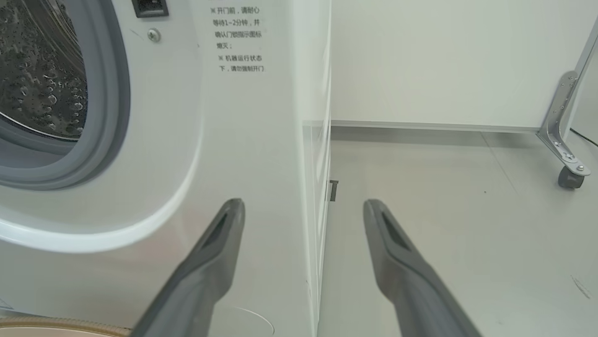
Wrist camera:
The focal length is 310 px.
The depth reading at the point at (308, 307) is 0.34 m.
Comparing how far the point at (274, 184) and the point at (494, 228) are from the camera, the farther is the point at (494, 228).
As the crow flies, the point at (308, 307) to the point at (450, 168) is 0.60 m.
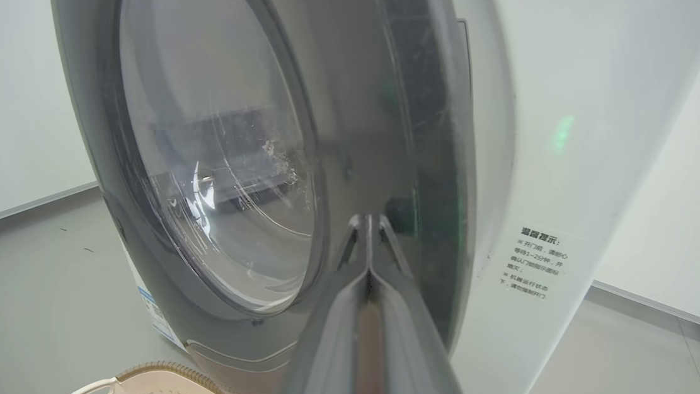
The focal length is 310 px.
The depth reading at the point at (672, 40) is 0.11 m.
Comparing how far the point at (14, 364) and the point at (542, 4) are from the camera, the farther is the point at (14, 364).
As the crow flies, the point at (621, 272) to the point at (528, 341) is 0.70 m.
